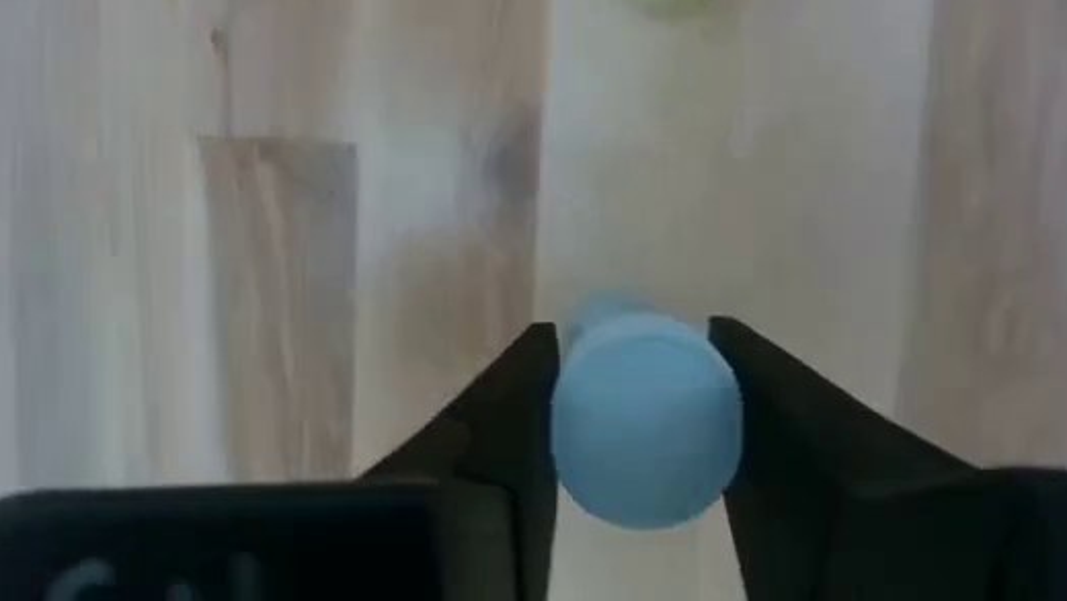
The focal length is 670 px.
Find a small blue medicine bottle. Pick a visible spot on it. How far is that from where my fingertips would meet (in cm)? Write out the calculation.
Where the fingertips would meet: pixel (623, 355), depth ≈ 11.0 cm
Small blue medicine bottle: pixel (643, 427), depth ≈ 8.2 cm
Forward = object depth - fingertip depth = 8.2 - 11.0 = -2.8 cm
Right of the fingertips ≈ 0.0 cm
Down from the fingertips ≈ 0.4 cm
Distance = √(forward² + right² + down²) = √((-2.8)² + 0.0² + 0.4²) = 2.8 cm
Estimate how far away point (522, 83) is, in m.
0.155
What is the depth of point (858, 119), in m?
0.151
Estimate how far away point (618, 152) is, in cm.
15.5
